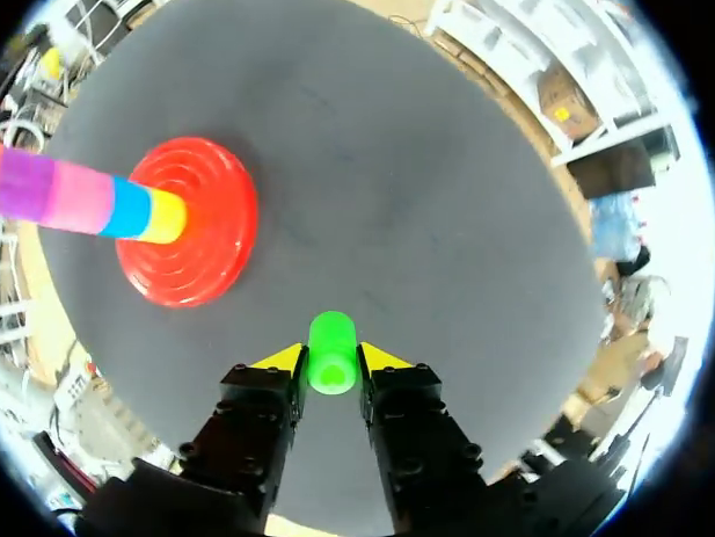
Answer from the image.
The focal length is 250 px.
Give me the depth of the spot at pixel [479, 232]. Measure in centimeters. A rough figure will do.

24cm

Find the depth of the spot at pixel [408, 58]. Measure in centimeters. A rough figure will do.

21cm

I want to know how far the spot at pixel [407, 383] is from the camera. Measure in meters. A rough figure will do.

0.08m

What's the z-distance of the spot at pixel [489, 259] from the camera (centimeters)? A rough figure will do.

24cm

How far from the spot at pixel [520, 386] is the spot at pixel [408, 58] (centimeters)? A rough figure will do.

47cm

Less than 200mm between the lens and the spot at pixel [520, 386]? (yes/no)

no

